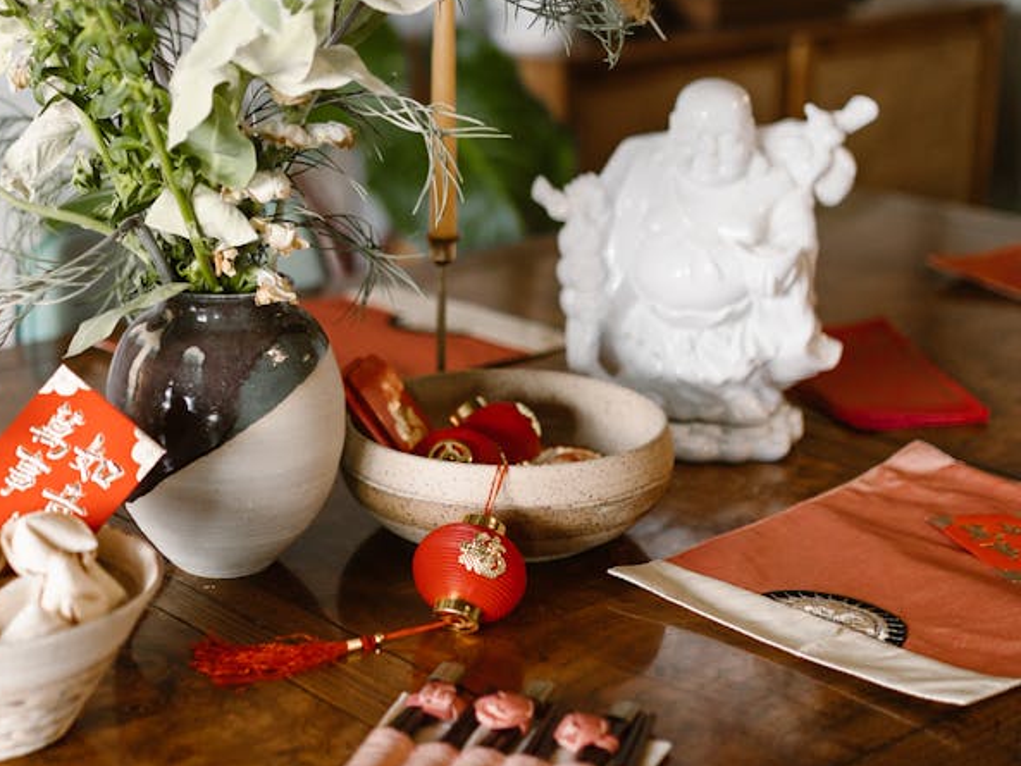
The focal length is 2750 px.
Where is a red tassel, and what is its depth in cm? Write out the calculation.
Location: (286, 654)
Opposite edges: (198, 667), (445, 625)
Span in the image = sqrt((445 - 198)**2 + (667 - 625)**2) = 251 px
Physical span ~ 14.1 cm
Distance from the camera = focal length * physical span / span in the image = 2750 * 14.1 / 251 = 154.5 cm
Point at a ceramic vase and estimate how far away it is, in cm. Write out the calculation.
Location: (231, 427)
Opposite edges: (222, 293), (240, 575)
Span in the image = sqrt((240 - 222)**2 + (575 - 293)**2) = 283 px
Physical span ~ 16.5 cm
Distance from the camera = focal length * physical span / span in the image = 2750 * 16.5 / 283 = 160.3 cm
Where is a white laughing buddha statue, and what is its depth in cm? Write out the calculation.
Location: (708, 264)
Opposite edges: (679, 453), (729, 81)
Span in the image = sqrt((729 - 679)**2 + (453 - 81)**2) = 375 px
Physical span ~ 25.3 cm
Distance from the camera = focal length * physical span / span in the image = 2750 * 25.3 / 375 = 185.5 cm
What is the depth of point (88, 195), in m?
1.61
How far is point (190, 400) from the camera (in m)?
1.58
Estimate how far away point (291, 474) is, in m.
1.60
